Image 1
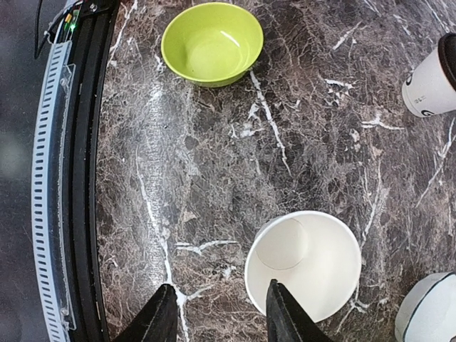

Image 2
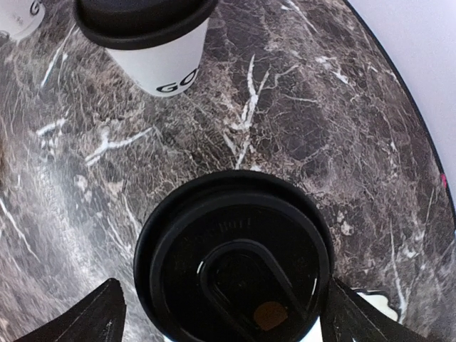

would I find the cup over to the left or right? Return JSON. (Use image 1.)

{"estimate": "right"}

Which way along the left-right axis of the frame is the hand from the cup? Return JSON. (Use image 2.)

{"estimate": "right"}

